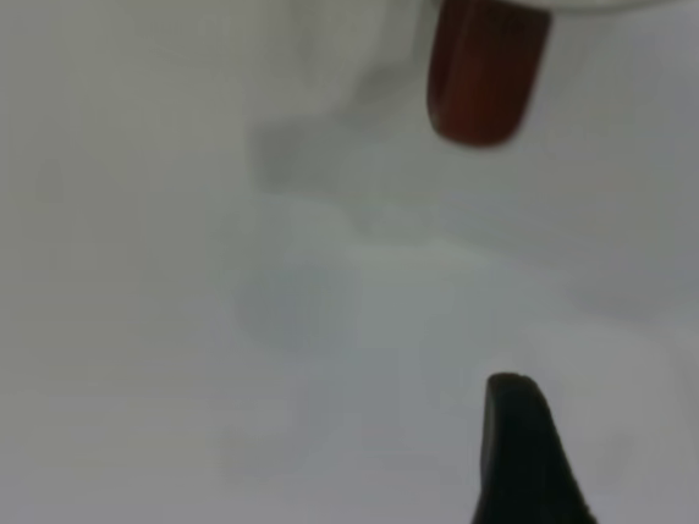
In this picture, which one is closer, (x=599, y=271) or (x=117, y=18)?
(x=117, y=18)

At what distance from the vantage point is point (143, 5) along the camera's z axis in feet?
0.708

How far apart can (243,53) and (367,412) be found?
14.1cm

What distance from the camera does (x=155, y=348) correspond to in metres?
0.280

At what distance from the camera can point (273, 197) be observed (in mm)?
242

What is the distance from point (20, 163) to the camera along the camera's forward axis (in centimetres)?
24.6

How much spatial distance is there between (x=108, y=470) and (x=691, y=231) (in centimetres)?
24.4

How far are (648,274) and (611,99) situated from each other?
0.062 m

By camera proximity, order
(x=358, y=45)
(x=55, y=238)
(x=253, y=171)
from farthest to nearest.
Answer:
1. (x=55, y=238)
2. (x=253, y=171)
3. (x=358, y=45)

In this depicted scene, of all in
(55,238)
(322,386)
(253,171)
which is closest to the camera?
(253,171)

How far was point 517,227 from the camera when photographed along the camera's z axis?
238 mm

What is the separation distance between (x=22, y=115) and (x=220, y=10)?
74 mm

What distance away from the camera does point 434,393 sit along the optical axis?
0.277m

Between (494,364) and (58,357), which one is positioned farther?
(58,357)

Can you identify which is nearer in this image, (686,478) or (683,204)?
(683,204)

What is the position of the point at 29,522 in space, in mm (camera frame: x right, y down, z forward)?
(-142, 116, 340)

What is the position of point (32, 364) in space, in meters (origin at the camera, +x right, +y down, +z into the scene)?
(-0.120, 0.039, 0.291)

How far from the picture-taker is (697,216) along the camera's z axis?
0.230 metres

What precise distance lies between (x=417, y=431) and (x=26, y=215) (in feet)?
0.525

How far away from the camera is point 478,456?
0.954 feet

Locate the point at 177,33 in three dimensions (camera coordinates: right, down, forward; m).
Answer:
(-0.049, -0.066, 0.219)

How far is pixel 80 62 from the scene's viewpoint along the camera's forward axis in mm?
226

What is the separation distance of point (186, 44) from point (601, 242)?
141 mm
